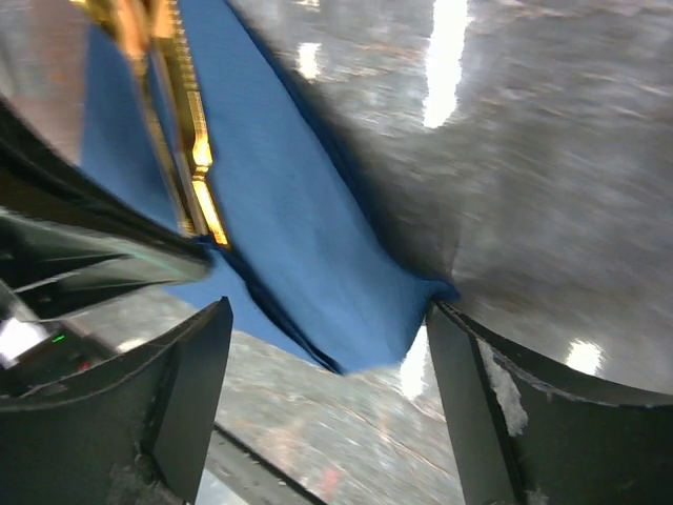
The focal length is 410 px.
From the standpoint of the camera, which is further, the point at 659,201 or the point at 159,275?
the point at 159,275

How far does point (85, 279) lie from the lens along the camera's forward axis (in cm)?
19.3

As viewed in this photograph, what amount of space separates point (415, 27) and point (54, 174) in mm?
156

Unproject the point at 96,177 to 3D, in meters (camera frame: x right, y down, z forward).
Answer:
(-0.153, -0.049, 0.262)

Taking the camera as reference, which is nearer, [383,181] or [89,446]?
[89,446]

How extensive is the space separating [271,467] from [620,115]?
36.1 centimetres

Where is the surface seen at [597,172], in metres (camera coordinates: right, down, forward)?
(0.064, -0.020, 0.099)

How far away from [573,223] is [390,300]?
2.79 inches

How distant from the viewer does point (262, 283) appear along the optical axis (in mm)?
206

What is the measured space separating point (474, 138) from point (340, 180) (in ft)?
0.163

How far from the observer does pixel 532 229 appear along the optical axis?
11.5cm

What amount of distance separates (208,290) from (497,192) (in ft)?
0.572

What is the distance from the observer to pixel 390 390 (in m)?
0.193

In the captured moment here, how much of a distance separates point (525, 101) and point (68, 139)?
269 mm

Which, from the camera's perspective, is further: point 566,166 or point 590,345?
point 590,345

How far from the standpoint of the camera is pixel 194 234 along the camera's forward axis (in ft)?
0.709

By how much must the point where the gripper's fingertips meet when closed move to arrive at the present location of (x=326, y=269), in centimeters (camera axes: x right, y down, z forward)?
(-0.1, -1.4, 2.5)

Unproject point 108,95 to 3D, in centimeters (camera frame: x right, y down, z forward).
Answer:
(-11.4, -8.0, 20.5)

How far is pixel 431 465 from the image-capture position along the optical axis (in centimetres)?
20.6

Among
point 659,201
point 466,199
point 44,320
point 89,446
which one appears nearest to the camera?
point 89,446

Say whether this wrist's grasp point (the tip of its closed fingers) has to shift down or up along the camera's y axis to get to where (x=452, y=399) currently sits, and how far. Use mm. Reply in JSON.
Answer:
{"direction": "down", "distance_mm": 22}

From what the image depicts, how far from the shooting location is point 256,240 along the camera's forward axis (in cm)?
19.3

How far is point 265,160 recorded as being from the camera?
0.163 m

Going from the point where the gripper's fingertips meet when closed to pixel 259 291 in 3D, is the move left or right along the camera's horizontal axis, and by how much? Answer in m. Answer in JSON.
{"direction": "left", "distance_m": 0.036}

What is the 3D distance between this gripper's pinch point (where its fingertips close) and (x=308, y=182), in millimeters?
49

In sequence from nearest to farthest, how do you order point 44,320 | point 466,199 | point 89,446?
point 89,446 < point 466,199 < point 44,320

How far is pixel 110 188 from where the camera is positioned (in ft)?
0.844
